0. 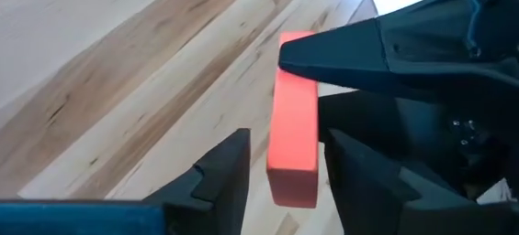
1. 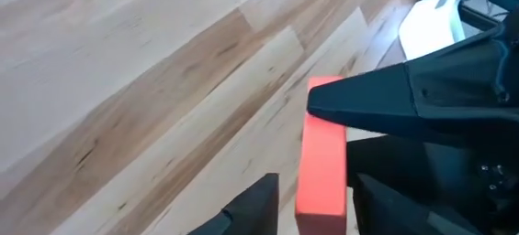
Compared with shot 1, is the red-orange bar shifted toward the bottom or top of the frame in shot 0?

Top.

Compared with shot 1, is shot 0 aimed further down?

Yes.

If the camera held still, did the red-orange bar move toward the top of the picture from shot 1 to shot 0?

Yes.

